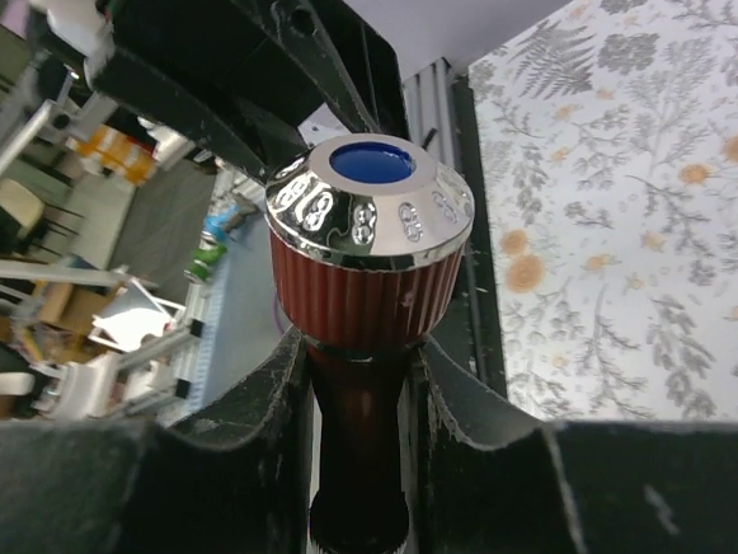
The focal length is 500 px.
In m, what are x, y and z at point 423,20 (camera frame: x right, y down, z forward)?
(0.077, -0.363, 0.696)

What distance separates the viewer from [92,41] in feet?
0.589

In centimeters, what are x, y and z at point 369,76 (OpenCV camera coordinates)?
(0.0, -8.1, 20.0)

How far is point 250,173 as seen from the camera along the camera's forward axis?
7.92 inches

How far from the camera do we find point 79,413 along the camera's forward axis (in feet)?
2.948

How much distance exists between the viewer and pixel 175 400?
77.9 centimetres

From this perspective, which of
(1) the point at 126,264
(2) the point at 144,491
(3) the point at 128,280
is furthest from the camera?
(1) the point at 126,264

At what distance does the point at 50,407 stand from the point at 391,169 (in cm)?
99.7

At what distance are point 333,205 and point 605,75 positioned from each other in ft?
1.755

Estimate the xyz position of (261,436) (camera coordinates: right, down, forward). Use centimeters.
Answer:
(-1.5, 2.1, 6.7)

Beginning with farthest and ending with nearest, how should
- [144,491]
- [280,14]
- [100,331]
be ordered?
[100,331] → [280,14] → [144,491]

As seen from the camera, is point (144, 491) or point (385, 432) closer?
point (144, 491)

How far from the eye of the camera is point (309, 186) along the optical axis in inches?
3.78

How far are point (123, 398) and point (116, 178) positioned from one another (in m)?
4.419

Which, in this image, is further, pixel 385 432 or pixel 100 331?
pixel 100 331

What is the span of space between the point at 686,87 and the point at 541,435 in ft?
1.742

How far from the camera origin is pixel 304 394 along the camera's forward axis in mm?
97

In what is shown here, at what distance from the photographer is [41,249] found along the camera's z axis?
4304 millimetres

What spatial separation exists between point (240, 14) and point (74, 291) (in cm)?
334.6

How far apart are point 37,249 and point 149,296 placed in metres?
2.213

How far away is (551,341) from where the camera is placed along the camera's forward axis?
17.03 inches

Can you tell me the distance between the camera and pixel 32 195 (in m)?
4.324

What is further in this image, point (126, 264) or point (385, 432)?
point (126, 264)
